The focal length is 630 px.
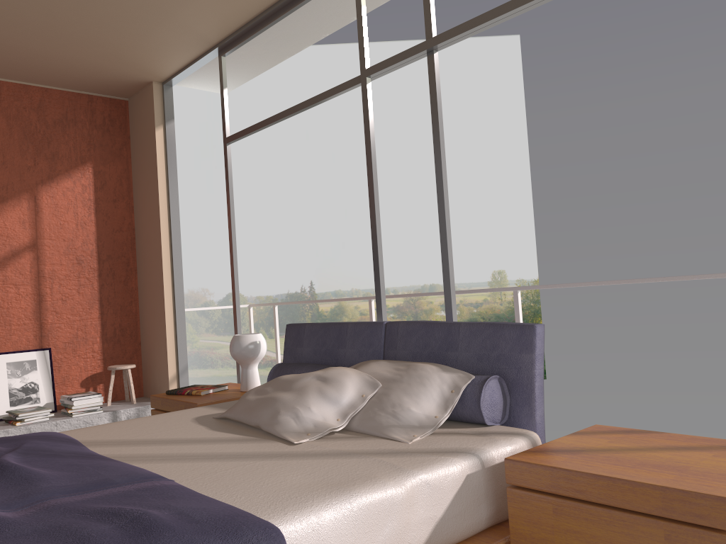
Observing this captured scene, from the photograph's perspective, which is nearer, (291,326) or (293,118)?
(291,326)

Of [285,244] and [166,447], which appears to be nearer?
[166,447]

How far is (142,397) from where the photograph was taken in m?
5.99

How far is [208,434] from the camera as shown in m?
2.55

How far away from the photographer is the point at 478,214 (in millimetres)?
22871

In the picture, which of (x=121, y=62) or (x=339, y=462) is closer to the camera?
(x=339, y=462)

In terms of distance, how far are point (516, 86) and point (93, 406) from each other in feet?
69.5

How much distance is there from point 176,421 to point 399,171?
67.4 ft

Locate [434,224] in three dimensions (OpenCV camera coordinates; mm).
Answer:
(2610, -1736, 22802)

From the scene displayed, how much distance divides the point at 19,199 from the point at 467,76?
20.0 m

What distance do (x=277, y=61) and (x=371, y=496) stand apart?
4528 millimetres

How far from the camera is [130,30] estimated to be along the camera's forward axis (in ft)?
15.2

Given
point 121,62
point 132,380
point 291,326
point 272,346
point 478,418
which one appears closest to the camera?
point 478,418

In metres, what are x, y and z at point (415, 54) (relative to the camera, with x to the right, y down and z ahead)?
(0.28, -1.18, 3.40)

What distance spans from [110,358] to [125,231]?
1203 millimetres

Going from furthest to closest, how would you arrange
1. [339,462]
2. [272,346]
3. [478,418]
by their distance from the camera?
1. [272,346]
2. [478,418]
3. [339,462]

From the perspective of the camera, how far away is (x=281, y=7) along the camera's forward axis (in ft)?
14.3

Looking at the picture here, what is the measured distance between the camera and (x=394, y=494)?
5.69 ft

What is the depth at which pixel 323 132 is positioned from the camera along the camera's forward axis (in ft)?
74.8

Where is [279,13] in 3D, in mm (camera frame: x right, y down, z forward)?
(-585, -1819, 4413)

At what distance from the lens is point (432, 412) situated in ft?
7.67

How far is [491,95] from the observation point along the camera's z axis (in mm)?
23088

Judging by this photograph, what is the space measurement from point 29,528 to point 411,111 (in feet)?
74.1
